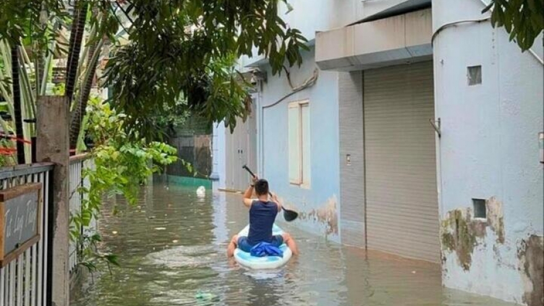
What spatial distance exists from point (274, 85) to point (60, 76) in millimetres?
5179

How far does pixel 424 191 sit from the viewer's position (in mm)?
10211

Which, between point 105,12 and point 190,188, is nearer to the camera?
point 105,12

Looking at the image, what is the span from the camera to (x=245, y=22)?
411cm

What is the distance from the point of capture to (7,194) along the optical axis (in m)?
3.30

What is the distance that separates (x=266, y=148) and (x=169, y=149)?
6799 mm

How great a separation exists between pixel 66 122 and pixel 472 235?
4704mm

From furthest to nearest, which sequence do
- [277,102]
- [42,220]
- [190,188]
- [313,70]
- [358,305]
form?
[190,188], [277,102], [313,70], [358,305], [42,220]

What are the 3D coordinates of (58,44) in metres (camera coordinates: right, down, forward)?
(-2.56, -1.31, 8.33)

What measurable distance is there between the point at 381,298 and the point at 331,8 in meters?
5.68

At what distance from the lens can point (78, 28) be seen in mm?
6430

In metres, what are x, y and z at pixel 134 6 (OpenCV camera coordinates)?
(-0.93, -0.99, 4.70)

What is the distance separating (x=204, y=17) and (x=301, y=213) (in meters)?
9.82

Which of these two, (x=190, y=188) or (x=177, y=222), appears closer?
(x=177, y=222)

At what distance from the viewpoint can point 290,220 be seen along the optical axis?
13.6 m

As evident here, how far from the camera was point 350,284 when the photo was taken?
28.6 feet

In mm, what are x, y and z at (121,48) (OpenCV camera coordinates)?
(-1144, -794, 5273)

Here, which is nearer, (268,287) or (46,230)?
(46,230)

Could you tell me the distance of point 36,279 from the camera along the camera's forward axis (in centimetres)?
439

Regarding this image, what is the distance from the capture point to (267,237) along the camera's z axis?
9.87 m

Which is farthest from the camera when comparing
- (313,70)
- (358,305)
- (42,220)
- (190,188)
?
(190,188)

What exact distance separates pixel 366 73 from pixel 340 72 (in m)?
0.59

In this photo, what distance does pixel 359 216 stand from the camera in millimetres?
11484
